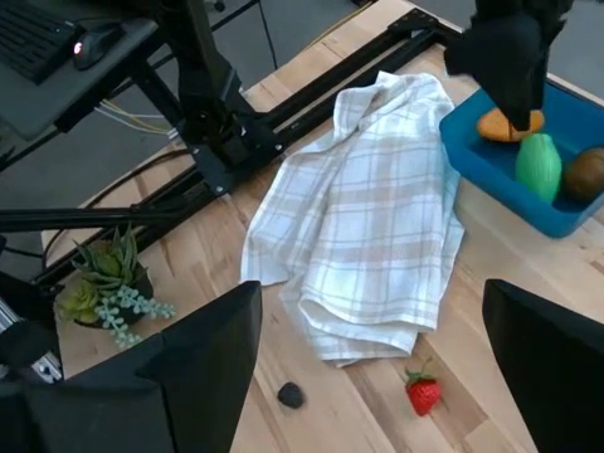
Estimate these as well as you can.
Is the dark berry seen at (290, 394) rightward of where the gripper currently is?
no
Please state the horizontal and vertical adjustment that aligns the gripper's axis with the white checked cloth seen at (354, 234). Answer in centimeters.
In the gripper's frame, pointing the fingers straight at the white checked cloth seen at (354, 234) calls for a shift of 0.7 cm to the right and 12.7 cm down.
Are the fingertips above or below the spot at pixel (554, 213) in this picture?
In the picture, the fingertips are below the spot at pixel (554, 213).
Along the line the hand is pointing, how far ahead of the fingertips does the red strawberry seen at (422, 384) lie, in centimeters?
The approach-axis offset between the TCP and the red strawberry seen at (422, 384) is 20.5 cm.
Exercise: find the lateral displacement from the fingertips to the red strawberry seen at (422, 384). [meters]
The lateral shift required before the jaws line up with the red strawberry seen at (422, 384) is 0.066 m to the right.
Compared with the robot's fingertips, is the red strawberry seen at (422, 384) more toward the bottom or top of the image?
The red strawberry seen at (422, 384) is closer to the bottom edge than the robot's fingertips.
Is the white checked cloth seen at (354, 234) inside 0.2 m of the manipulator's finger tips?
no
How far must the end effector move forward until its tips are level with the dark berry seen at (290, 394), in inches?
Moving straight along its axis, the tool tip reaches the level of the dark berry seen at (290, 394) after 9.2 in.
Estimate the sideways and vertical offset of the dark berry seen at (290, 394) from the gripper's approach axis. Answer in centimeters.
The in-plane displacement from the gripper axis to the dark berry seen at (290, 394) amounts to 6.1 cm to the left and 25.3 cm down.
